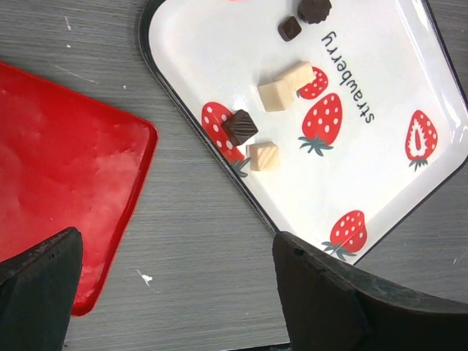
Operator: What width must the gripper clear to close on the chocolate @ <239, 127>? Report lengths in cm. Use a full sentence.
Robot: The real width of the chocolate @ <239, 127> is roughly 2.7 cm.
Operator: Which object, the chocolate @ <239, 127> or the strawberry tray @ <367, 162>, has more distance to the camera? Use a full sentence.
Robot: From the camera's viewpoint, the farther of the chocolate @ <239, 127> and the strawberry tray @ <367, 162> is the strawberry tray.
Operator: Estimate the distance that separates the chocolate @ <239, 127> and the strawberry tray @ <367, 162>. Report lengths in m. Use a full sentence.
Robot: The straight-line distance between the chocolate @ <239, 127> and the strawberry tray @ <367, 162> is 0.171 m.
